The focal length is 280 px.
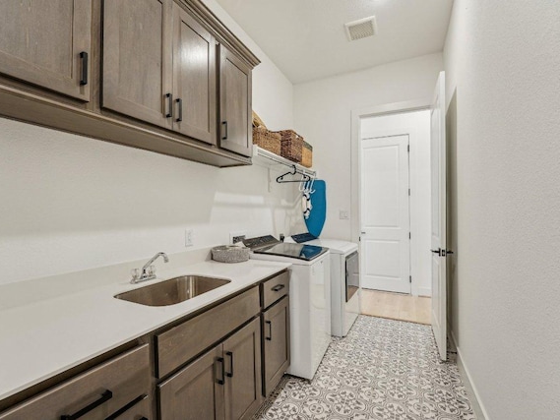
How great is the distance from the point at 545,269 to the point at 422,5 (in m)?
2.35

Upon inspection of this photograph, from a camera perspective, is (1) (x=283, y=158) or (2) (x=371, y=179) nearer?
(1) (x=283, y=158)

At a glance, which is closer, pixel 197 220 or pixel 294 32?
pixel 197 220

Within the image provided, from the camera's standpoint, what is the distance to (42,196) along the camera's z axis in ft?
3.88

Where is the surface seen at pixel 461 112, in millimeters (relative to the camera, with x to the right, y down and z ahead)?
(1293, -697, 2052)

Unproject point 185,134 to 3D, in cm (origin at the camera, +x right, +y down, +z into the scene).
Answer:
(-50, -40, 149)

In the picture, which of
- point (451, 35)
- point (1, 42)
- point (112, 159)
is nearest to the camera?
point (1, 42)

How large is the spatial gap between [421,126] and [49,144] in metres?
4.22

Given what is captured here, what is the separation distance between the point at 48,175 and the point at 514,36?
196cm

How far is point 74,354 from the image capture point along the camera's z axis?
2.42 ft

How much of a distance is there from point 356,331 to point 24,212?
2807 millimetres

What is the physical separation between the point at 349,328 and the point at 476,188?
75.2 inches

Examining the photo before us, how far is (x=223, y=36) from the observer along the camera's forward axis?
179 centimetres

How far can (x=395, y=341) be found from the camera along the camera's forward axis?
2682 mm

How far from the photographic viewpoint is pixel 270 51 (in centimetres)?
297

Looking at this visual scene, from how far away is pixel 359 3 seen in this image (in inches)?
89.3

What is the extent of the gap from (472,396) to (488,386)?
40 centimetres

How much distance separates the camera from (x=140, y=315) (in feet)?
3.33

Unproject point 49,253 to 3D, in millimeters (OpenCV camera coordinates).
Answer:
(-981, 184, 1200)

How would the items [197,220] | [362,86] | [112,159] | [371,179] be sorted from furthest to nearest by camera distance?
[371,179] > [362,86] > [197,220] > [112,159]

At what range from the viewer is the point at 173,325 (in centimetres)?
105

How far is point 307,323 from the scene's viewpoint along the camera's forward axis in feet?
6.65

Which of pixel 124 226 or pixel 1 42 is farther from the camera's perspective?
pixel 124 226
